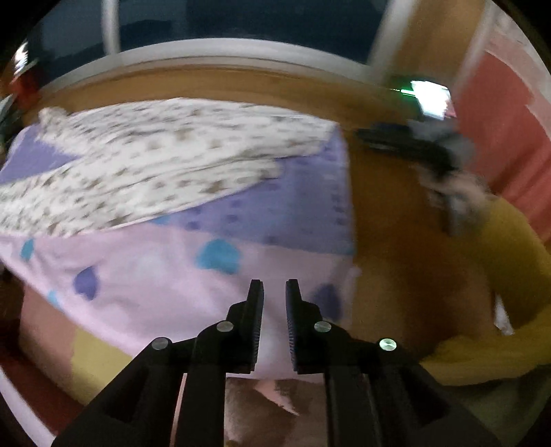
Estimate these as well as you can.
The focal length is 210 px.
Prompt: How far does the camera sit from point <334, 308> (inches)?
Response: 8

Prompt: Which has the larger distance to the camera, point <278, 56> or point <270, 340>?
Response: point <278, 56>

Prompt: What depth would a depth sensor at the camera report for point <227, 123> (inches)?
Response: 11

